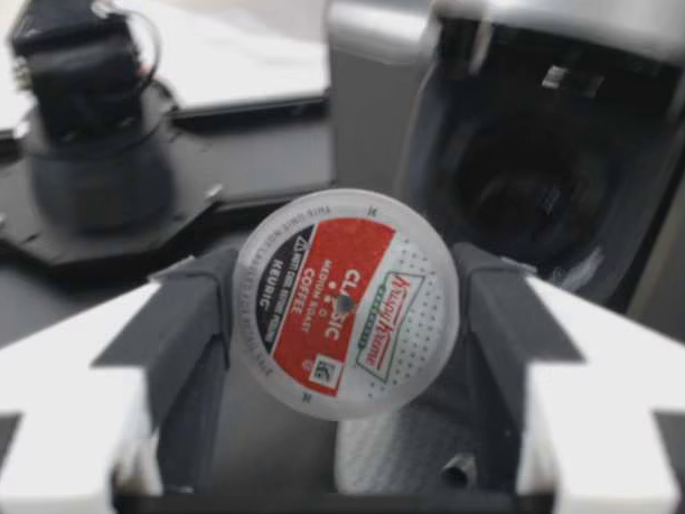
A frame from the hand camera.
### Tell me how far into the scene point column 290, row 395 sits, measured from the camera. [mm]
123

### Tell me how far into the scene point column 452, row 10 sits, measured from the camera. [mm]
243

### Tell me how far into the scene point column 269, row 356 sits, measured from the camera. [mm]
122

